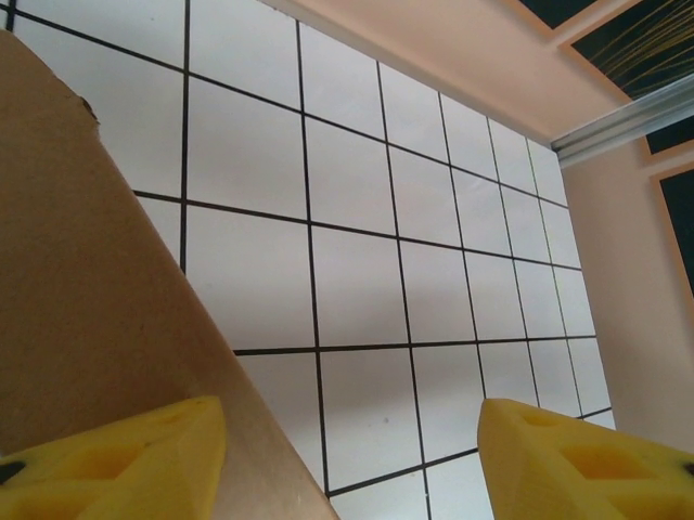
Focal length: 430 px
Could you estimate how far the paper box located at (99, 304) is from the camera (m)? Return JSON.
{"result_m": 0.096}
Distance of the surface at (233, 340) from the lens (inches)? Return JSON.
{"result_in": 11.1}
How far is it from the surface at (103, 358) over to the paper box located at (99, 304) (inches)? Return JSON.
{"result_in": 0.5}
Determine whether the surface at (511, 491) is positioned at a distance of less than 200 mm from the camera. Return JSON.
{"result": true}
